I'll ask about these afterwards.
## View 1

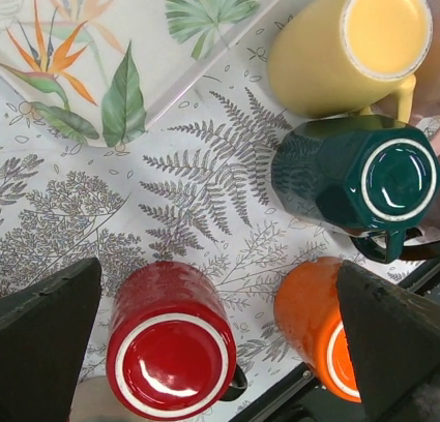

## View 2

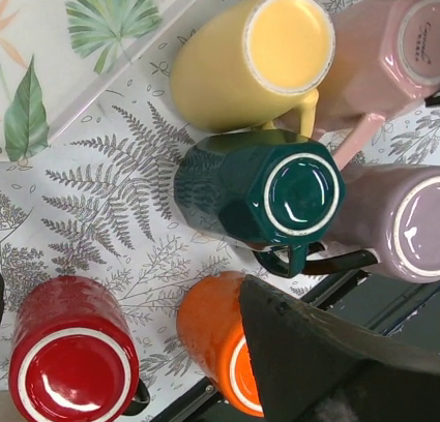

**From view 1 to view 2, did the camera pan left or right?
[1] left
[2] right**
2

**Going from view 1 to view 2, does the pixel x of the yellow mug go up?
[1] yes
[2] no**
2

